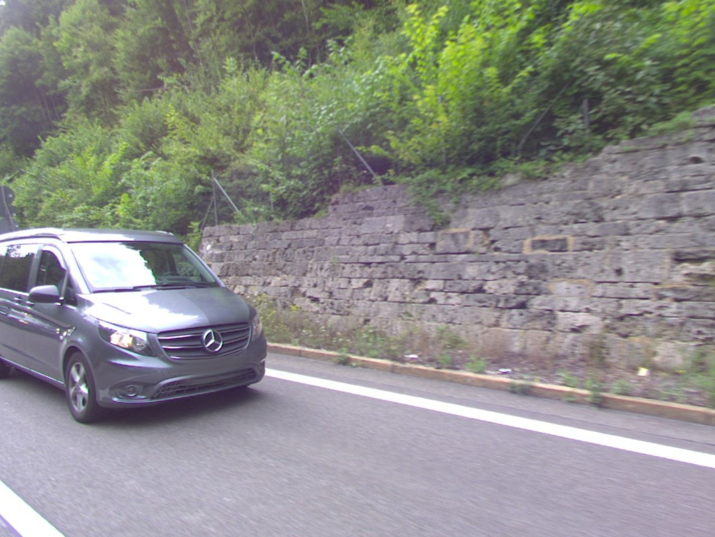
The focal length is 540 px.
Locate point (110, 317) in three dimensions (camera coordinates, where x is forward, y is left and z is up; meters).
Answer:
(6.69, 2.99, -0.58)

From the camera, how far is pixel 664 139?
21.0 feet

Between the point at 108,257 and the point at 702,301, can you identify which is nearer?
the point at 702,301

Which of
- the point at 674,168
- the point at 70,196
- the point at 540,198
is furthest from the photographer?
the point at 70,196

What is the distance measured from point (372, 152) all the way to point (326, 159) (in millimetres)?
1704

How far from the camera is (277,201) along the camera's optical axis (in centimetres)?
1270

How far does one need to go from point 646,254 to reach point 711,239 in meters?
0.67

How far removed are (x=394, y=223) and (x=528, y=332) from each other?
304cm

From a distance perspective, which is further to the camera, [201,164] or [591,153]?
[201,164]

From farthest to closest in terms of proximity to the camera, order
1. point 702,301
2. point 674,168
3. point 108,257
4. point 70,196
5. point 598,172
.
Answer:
point 70,196 → point 108,257 → point 598,172 → point 674,168 → point 702,301

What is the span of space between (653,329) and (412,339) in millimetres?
3282

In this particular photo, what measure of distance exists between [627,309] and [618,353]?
0.53 metres

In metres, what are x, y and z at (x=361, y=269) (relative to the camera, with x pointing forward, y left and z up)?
(9.36, -0.08, 0.00)

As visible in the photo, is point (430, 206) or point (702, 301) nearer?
point (702, 301)

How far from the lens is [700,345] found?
18.4 feet

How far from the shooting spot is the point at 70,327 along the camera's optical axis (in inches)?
255

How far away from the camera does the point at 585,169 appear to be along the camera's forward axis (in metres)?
7.03

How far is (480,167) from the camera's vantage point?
850 cm

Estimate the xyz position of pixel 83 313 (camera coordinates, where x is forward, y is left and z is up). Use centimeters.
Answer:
(656, 325, -52)

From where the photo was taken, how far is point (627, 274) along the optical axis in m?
6.39

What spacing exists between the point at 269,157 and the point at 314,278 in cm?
368

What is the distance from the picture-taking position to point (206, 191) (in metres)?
14.0

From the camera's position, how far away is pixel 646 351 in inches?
235
